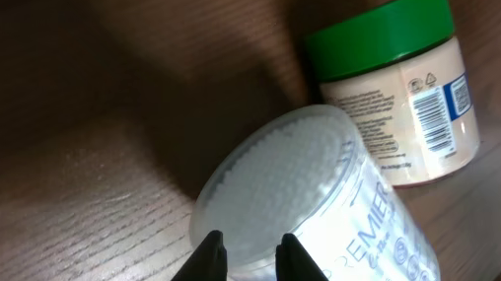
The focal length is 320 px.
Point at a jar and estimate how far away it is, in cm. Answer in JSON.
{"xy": [387, 57], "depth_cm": 13.3}
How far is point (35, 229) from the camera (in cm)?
13.2
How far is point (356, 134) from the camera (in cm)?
12.2
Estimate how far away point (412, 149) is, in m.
0.139
